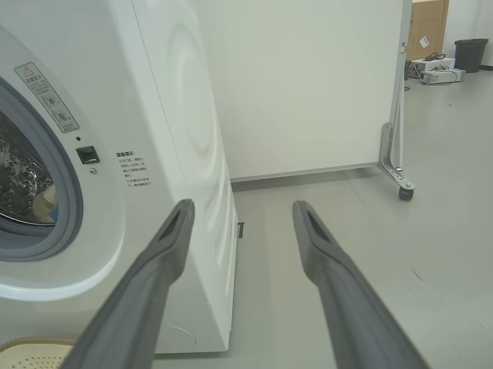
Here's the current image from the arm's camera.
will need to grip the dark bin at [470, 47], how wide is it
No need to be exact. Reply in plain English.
0.3 m, roughly.
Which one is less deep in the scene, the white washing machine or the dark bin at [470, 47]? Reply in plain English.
Going with the white washing machine.
